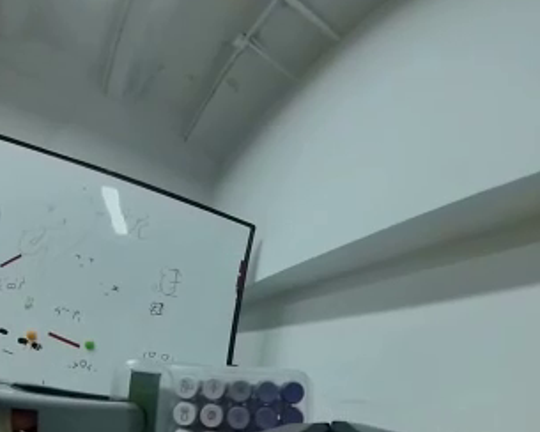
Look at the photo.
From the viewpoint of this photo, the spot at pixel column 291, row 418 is 15.5 centimeters away.
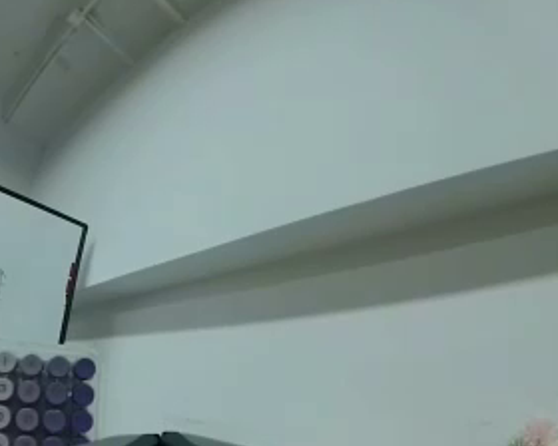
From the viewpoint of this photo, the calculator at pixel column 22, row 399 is 12.0 centimeters away.
